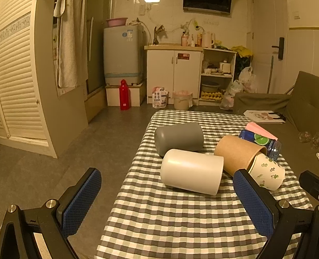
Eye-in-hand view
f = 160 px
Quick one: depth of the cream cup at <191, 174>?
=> 25.0 cm
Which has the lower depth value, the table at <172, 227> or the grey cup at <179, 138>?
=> the table
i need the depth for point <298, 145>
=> 71.3 cm
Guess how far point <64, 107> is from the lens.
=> 119.1 cm
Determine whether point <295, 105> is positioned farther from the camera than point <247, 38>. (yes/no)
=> no
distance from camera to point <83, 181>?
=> 8.8 cm
